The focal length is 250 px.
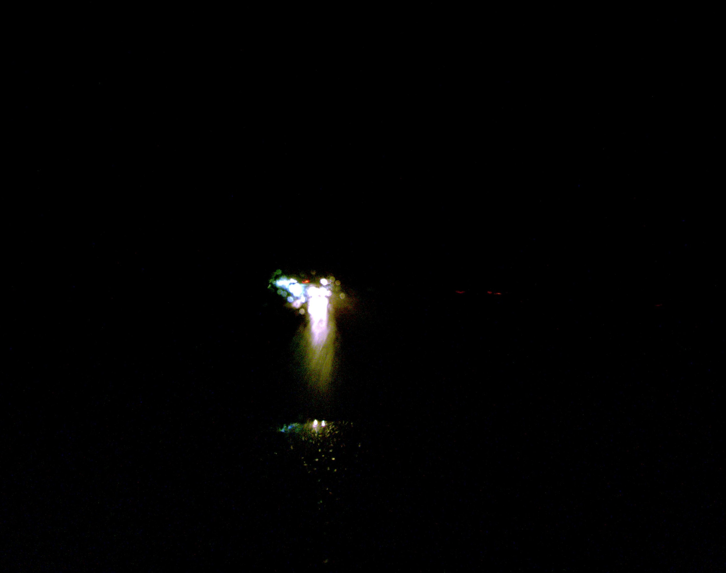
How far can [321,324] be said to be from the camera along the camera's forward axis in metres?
11.3

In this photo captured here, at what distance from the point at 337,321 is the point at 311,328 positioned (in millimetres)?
1822

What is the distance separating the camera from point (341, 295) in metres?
35.1

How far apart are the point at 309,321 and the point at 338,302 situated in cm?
1058

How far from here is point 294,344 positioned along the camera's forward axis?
778 centimetres

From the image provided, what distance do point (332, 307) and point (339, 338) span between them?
11448mm

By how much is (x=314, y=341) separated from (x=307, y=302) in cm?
1758

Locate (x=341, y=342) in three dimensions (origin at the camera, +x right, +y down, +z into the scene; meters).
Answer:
(-0.67, 1.58, 7.59)

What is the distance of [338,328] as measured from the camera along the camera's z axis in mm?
10174

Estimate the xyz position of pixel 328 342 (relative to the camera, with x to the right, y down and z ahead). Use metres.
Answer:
(-1.09, 1.61, 7.67)

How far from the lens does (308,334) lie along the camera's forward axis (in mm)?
9196

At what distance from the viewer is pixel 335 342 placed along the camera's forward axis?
7763mm

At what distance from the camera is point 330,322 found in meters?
12.0

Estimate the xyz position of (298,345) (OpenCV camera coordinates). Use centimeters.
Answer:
(-198, 167, 764)

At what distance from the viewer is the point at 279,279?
31.9 m

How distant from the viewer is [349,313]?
1528 cm
